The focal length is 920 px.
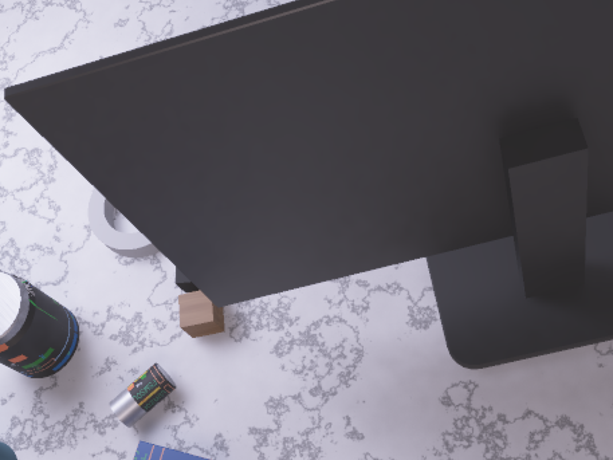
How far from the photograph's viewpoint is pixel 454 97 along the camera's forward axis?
60.0 centimetres

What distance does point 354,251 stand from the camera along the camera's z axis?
2.596ft

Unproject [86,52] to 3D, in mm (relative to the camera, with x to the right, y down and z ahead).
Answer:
(-279, -225, 1160)

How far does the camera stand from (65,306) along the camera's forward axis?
101.8cm

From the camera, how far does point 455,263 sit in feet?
3.00

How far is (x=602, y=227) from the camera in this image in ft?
2.92

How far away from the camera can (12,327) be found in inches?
34.87

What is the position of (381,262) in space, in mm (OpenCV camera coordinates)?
(66, 28, 820)

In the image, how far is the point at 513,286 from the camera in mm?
889

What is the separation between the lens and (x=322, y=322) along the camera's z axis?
0.93 metres

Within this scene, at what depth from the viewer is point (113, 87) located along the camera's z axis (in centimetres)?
53.4
